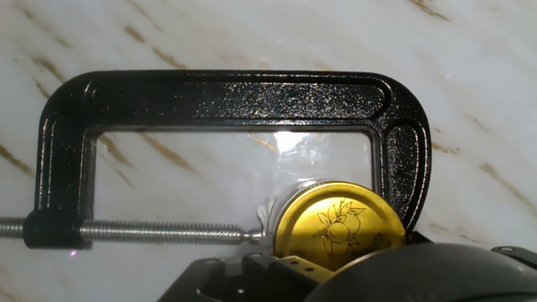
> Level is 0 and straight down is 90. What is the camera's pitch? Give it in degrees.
85 degrees
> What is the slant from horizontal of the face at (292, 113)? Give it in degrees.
3 degrees
